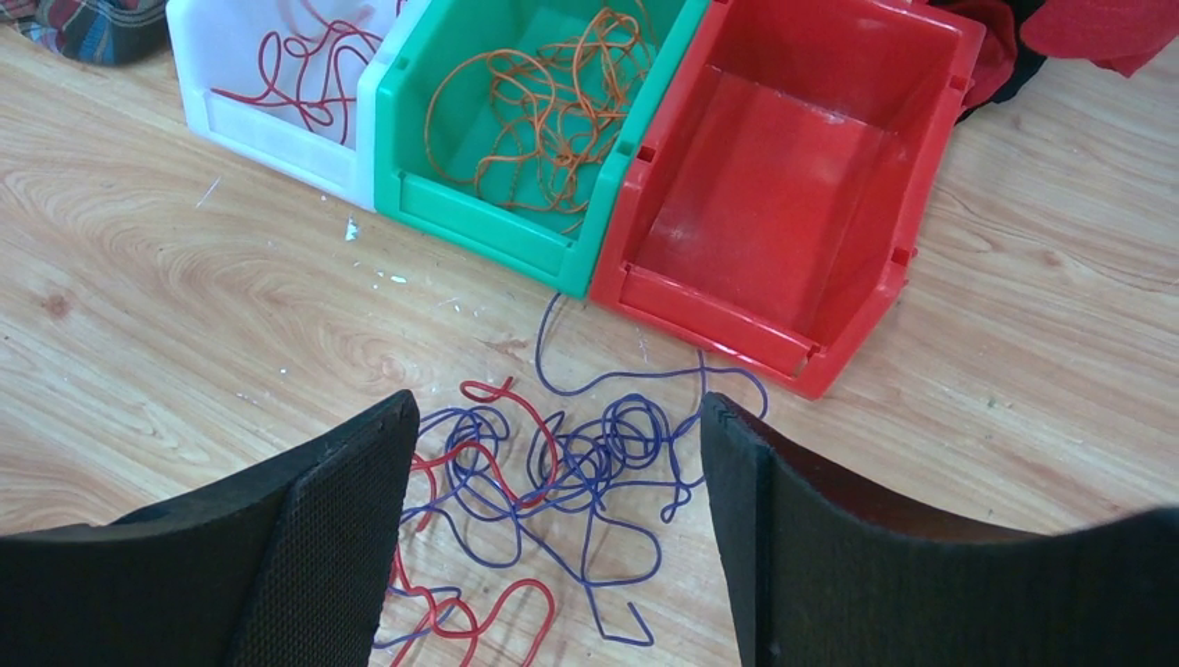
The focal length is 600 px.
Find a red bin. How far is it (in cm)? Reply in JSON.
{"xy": [759, 250], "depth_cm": 32.4}
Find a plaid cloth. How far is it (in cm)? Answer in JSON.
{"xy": [100, 31], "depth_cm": 36.0}
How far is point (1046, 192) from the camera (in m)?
0.33
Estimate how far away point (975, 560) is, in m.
0.05
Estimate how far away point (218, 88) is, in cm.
31.6
